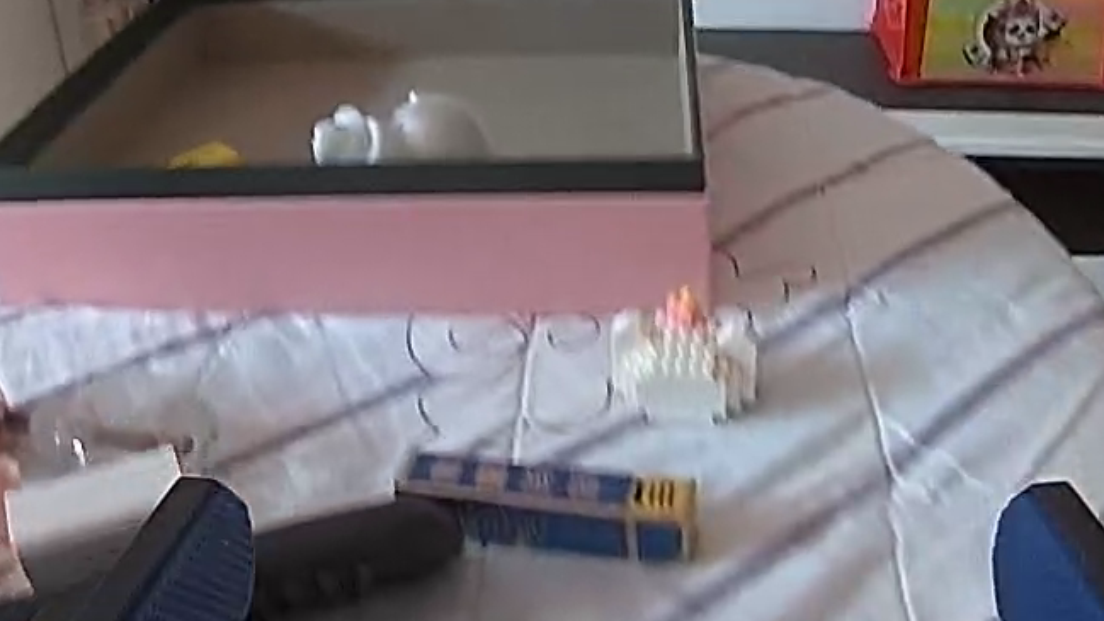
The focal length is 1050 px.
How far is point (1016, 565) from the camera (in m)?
0.11
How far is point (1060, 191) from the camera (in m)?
1.26
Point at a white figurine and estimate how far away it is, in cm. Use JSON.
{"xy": [688, 368], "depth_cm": 30.4}
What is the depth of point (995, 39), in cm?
127.8
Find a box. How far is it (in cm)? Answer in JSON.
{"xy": [102, 198], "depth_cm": 34.9}
